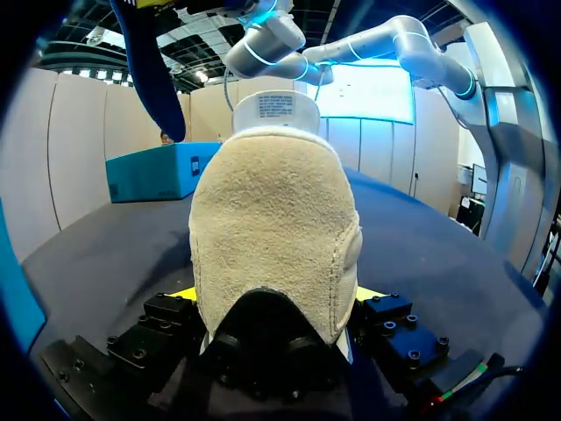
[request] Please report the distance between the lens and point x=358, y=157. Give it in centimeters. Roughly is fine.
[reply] 202cm
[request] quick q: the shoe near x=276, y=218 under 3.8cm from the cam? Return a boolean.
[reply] False
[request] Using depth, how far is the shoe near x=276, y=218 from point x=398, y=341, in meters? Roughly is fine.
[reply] 0.06m
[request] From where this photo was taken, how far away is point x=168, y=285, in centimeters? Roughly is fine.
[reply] 15cm
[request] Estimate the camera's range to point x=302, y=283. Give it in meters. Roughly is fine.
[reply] 0.06m
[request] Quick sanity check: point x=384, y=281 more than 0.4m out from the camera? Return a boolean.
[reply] False
